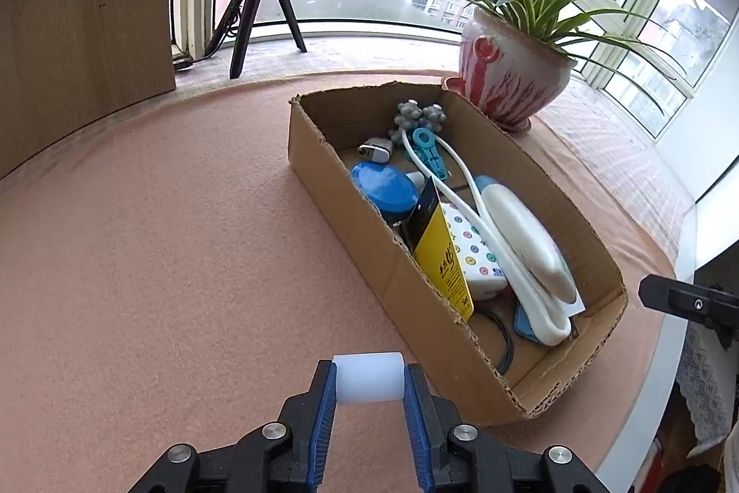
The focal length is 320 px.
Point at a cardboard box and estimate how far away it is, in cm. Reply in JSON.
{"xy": [329, 122], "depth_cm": 24.2}
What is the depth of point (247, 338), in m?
0.179
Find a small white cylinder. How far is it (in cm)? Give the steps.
Pixel: (366, 378)
Edges: (368, 353), (370, 401)
Apparent span = √((370 - 368)² + (401 - 353)²) = 48 px
Real span ≈ 1.9 cm
Distance = focal length · real span / apparent span = 320 · 1.9 / 48 = 12.7 cm
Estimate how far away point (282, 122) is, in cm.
28.4
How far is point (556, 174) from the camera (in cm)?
36.3
